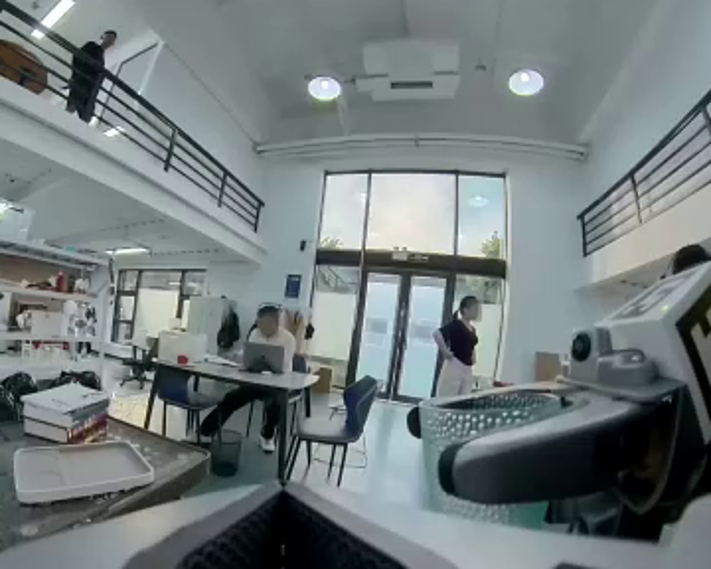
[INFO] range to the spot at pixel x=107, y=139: 7.3 ft.
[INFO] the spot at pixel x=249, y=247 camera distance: 17.2 ft.
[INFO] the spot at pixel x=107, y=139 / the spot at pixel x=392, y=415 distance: 16.5 ft.
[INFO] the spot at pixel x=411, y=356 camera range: 17.2 ft.
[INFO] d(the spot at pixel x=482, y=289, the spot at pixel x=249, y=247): 13.9 ft.
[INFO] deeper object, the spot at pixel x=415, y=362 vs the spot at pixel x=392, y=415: The spot at pixel x=415, y=362.
